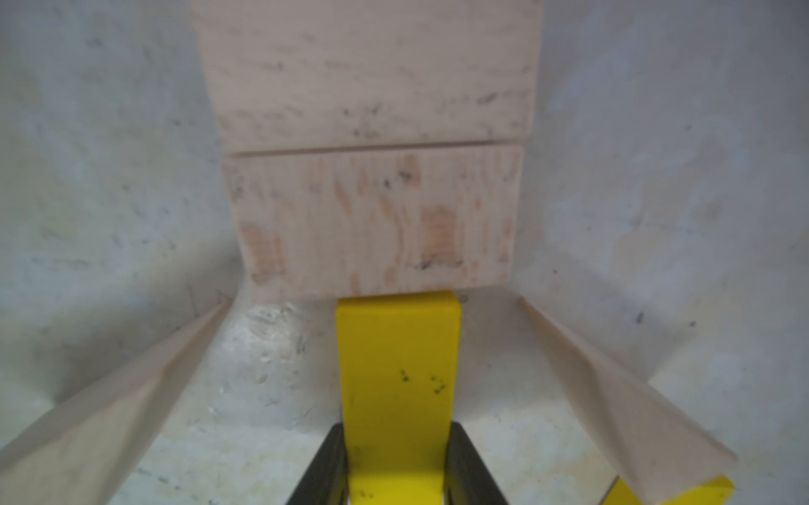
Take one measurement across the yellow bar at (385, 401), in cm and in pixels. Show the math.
Physical size ≈ 2.8 cm
Opposite edges: (343, 404), (452, 397)
Apparent size = √((452 − 343)² + (404 − 397)²) = 109 px
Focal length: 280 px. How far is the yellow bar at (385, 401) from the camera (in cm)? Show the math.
Distance from the camera = focal length × physical size ÷ apparent size = 280 × 2.8 ÷ 109 = 7.2 cm
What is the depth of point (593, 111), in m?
0.07
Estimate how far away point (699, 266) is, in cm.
8.6
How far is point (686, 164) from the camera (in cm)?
7.5
